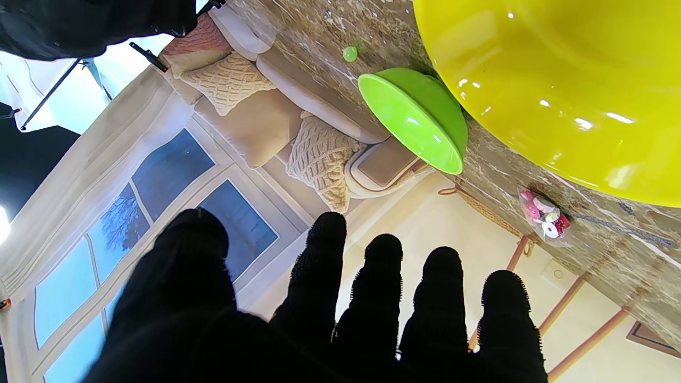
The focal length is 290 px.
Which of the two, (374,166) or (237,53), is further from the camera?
(237,53)

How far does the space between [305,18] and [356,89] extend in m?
0.14

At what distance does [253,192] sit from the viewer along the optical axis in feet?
2.20

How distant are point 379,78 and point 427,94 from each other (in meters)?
0.04

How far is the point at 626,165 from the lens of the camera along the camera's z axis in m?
0.13

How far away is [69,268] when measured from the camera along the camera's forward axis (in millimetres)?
746

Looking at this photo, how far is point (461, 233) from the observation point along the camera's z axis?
566mm

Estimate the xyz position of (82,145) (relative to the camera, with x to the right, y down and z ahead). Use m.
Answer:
(-0.779, -0.152, 0.853)

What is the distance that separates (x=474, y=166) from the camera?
0.40 metres

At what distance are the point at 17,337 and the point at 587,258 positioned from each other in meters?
1.23

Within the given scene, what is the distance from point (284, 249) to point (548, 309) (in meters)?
0.49

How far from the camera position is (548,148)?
6.18 inches

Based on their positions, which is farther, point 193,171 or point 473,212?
point 193,171

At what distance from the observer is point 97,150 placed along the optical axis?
846 mm

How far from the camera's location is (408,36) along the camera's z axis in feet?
0.86

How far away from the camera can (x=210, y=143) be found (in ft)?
2.49

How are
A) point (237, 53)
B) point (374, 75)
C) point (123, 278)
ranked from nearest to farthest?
point (374, 75) < point (123, 278) < point (237, 53)

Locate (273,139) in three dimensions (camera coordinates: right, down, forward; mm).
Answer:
(-174, -141, 718)

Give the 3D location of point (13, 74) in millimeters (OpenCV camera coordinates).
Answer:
(-1813, -666, 1551)

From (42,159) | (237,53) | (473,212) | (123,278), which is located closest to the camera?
(473,212)

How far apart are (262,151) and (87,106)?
2475mm

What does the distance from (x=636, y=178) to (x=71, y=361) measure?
97.1 centimetres

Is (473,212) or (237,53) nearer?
(473,212)
